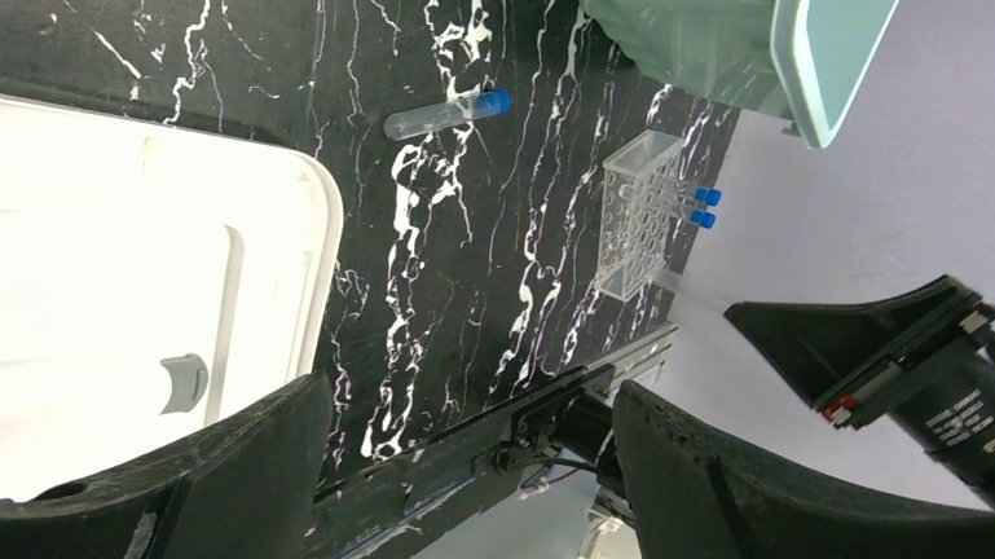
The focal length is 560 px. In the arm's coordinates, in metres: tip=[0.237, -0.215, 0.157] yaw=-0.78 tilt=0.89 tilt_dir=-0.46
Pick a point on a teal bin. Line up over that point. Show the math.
Teal bin: pixel (770, 57)
Where the gripper would land: (208, 229)
Offset right in the image ~ 0.212 m
Offset up in the image ~ 0.048 m
Image right, in the arm's axes = (cos(yaw), sin(yaw)) = (cos(-0.78), sin(-0.78)) = (0.711, -0.703)
Image up, in the arm's axes = (-sin(yaw), cos(yaw)) = (0.703, 0.711)
Move = offset right * image right + offset up * image up = 0.212 * (0.711, -0.703) + 0.048 * (0.703, 0.711) = (0.184, -0.115) m
Target = tip + move = (0.237, -0.215) + (0.184, -0.115) = (0.421, -0.330) m
Distance to move = sqrt(0.184**2 + (-0.115)**2) = 0.217 m
Lined up before moving (within 0.02 m)? 0.217 >= 0.02, so no
